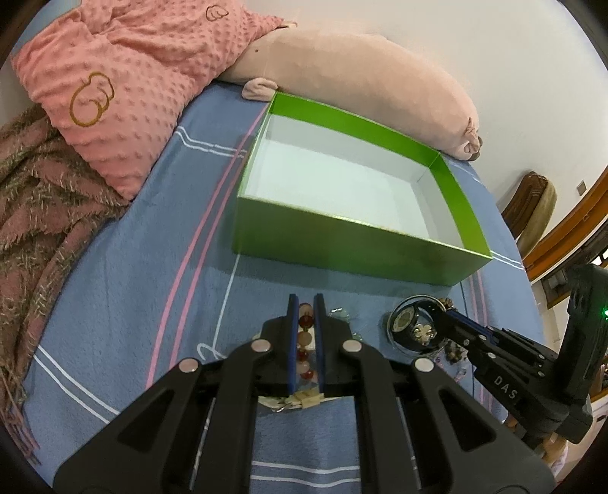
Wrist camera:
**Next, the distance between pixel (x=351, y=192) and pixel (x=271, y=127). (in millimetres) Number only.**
145

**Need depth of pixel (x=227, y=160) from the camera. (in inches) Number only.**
10.6

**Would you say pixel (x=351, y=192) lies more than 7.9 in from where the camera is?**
Yes.

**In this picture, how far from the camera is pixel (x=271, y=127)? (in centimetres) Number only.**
29.9

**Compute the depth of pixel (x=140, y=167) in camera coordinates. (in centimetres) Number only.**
18.7

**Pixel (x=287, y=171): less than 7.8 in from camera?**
No.

